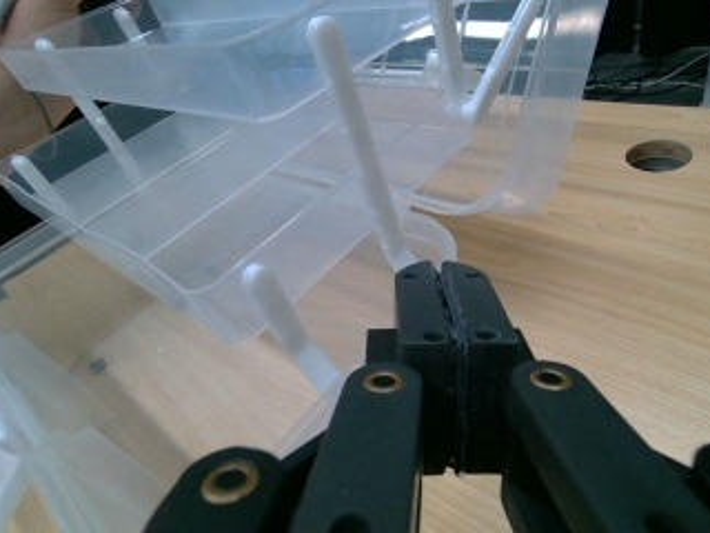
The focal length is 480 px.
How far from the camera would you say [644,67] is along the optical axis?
1774 millimetres

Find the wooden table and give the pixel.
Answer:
(704, 289)

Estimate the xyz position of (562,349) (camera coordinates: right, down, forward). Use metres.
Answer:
(0.123, 0.049, 0.277)

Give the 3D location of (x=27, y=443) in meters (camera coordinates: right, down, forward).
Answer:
(-0.141, 0.077, 0.221)

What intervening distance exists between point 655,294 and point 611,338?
0.148 feet

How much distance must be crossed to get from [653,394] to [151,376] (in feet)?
1.106

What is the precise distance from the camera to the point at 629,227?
0.330m

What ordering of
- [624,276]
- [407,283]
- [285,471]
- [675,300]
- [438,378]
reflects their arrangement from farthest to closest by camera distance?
[624,276] → [675,300] → [407,283] → [438,378] → [285,471]

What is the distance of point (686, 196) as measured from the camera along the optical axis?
33.5 centimetres

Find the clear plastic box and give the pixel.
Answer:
(258, 198)

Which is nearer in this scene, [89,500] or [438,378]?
[438,378]

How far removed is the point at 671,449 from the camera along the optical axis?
0.713 ft

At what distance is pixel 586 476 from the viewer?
4.9 centimetres

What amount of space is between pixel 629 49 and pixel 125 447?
7.424 feet

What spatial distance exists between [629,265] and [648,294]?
2.8cm

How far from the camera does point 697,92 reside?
154.7cm

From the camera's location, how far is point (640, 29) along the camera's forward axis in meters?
1.796

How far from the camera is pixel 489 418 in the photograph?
7.6cm

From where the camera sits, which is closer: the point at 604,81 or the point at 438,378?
the point at 438,378
